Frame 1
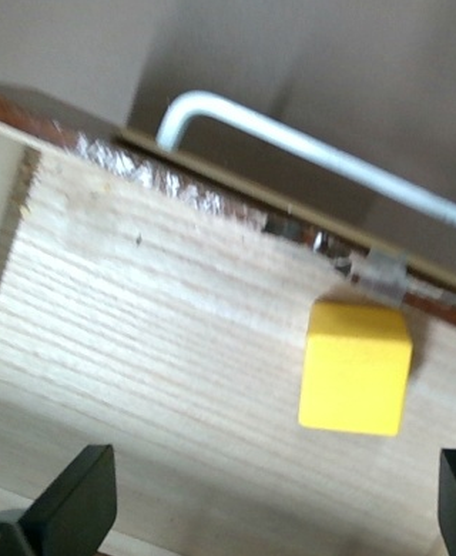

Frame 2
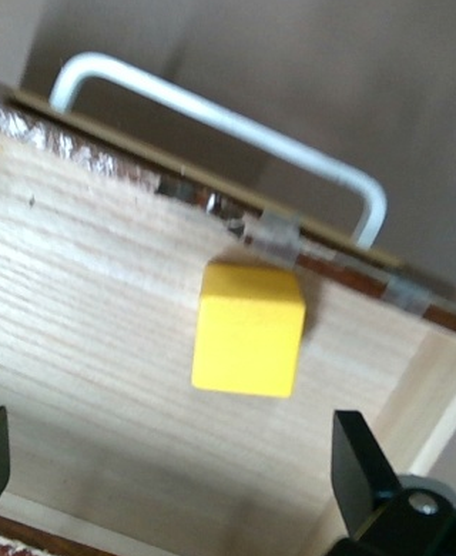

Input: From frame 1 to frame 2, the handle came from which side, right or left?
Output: right
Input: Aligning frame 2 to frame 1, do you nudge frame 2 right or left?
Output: right
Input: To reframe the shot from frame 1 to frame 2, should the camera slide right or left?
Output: right
